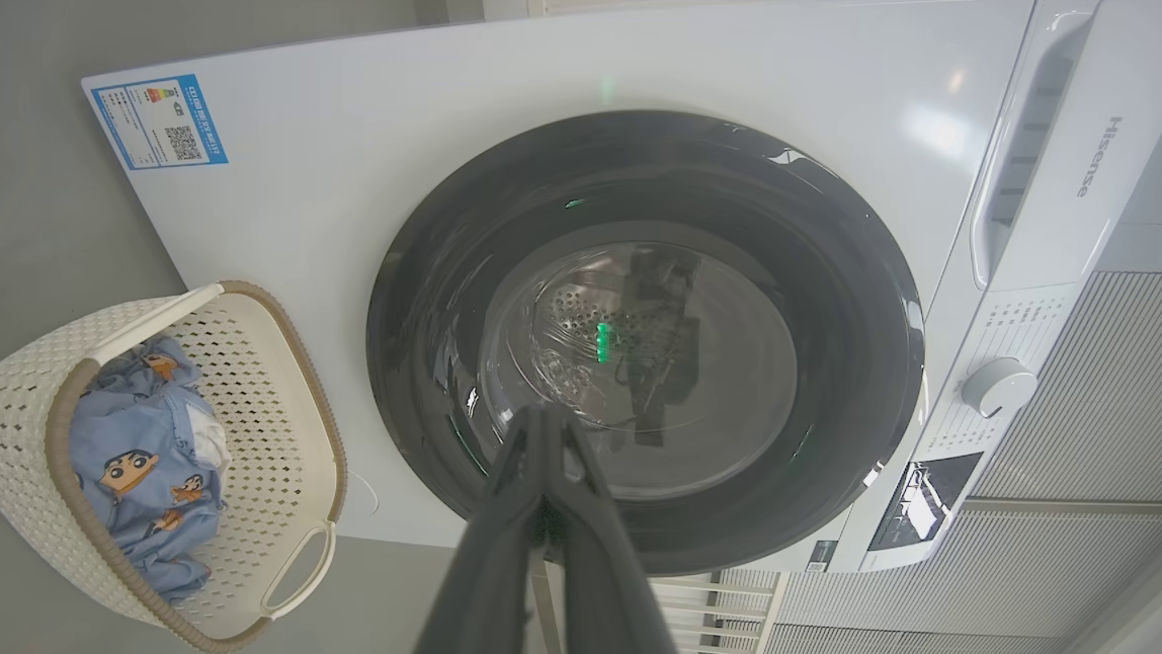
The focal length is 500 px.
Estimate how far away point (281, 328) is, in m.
0.451
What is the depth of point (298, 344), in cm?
46.5
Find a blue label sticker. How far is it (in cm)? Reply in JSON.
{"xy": [156, 112], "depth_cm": 36.4}
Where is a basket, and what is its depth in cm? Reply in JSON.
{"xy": [228, 322], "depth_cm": 44.1}
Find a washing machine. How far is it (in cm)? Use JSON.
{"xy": [723, 224], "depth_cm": 35.2}
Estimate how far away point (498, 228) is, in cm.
36.1
